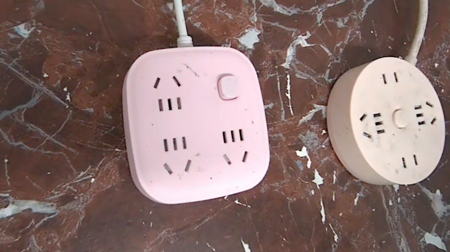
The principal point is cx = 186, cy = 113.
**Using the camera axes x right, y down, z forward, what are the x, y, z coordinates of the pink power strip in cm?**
0.5, -1.1, 23.5

